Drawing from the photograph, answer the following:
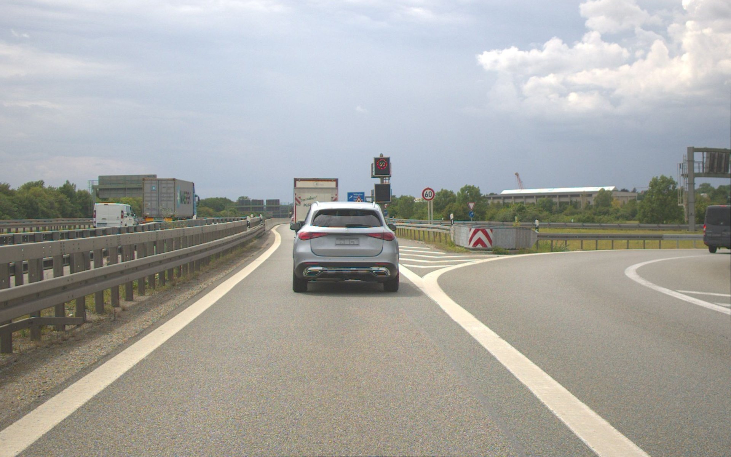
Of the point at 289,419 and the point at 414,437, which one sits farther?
the point at 289,419

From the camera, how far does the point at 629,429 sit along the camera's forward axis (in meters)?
8.83

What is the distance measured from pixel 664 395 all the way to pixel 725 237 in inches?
2117

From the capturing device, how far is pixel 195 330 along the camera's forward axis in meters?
16.1

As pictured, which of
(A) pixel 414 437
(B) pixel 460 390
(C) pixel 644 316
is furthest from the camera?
(C) pixel 644 316

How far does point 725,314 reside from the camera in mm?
18751

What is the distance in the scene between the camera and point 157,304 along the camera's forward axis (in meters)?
21.2

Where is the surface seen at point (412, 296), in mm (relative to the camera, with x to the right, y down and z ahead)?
(833, 1213, 21990)

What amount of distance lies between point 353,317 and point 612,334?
3.85 meters

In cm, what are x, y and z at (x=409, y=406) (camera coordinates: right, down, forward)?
(35, 139, 1001)

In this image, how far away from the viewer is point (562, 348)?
14.0m

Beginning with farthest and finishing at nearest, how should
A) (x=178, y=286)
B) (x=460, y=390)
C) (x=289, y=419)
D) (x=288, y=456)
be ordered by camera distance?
(x=178, y=286) > (x=460, y=390) > (x=289, y=419) > (x=288, y=456)

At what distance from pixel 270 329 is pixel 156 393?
213 inches

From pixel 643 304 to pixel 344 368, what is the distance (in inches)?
383

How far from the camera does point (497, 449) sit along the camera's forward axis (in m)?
8.23

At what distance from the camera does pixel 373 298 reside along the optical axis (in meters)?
21.6

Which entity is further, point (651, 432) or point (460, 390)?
point (460, 390)

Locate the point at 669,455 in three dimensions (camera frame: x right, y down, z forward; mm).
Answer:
(1878, 1408, 7983)

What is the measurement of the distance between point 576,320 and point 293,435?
9556mm

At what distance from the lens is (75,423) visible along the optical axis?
920 centimetres

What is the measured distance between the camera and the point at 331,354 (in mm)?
13456

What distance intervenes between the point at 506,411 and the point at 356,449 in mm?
1931

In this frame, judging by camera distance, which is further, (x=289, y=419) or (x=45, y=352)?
(x=45, y=352)
